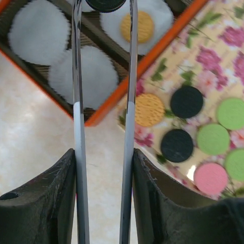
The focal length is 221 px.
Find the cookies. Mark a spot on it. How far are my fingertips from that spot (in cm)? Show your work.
Where the fingertips would meet: pixel (106, 153), depth ≈ 14.9 cm
Cookies: pixel (233, 113), depth ≈ 30.0 cm
Forward = object depth - fingertip depth = 30.0 - 14.9 = 15.1 cm
Right of the fingertips ≈ 17.0 cm
Down from the fingertips ≈ -3.4 cm
Total distance = √(forward² + right² + down²) = √(15.1² + 17.0² + (-3.4)²) = 23.0 cm
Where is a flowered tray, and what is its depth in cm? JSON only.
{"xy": [221, 66], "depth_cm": 31.0}
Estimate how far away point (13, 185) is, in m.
0.338
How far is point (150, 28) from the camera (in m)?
0.309
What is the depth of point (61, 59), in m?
0.318
